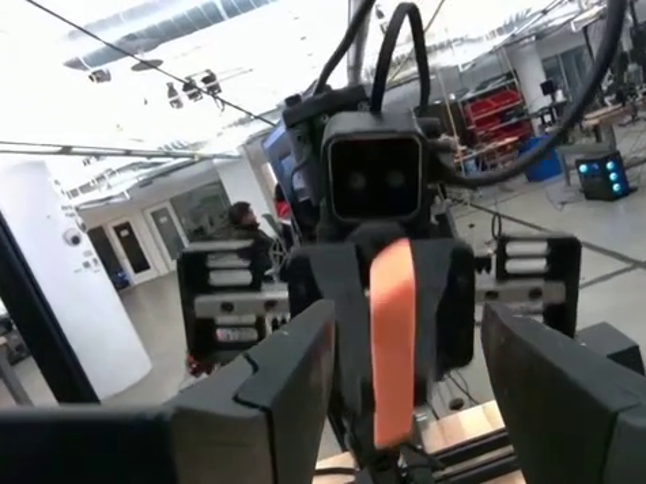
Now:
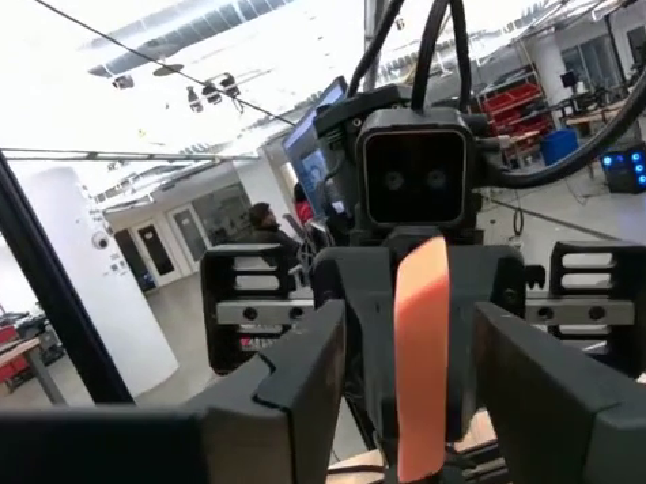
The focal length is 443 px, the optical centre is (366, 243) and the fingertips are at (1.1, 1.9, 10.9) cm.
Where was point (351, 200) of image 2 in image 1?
[317, 196]
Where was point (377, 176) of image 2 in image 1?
[341, 177]
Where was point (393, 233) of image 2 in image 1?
[357, 229]
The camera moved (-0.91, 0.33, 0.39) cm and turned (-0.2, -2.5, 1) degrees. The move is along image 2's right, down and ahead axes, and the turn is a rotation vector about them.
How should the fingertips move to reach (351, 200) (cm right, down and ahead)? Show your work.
Match in image 1: (317, 196)
Lens distortion: small
Without the rotation = (317, 196) rotated by (0.2, 2.5, -1) degrees = (336, 195)
Shift in x = 336 - 351 = -15 px
Pixels from centre = 336 - 366 = -30 px
Depth = (focal length * move right - pixels from centre * move ahead) / shift = (443 * (-0.91) - (-30) * 0.39) / (-15) = (-403.13 - (-11.7)) / (-15) = -391.43 / (-15) = 26.1 cm
Right of the camera = (x - centre x) * depth / focal length = (351 - 366) * 26.1 / 443 = -0.9 cm
Down from the camera = (y - centre y) * depth / focal length = (200 - 243) * 26.1 / 443 = -2.5 cm
From the fingertips = (right, down, depth) - fingertips = (-0.9, -2.5, 26.1) - (1.1, 1.9, 10.9) = (-2.0, -4.4, 15.2) cm
Would the fingertips close on that exact spot? no
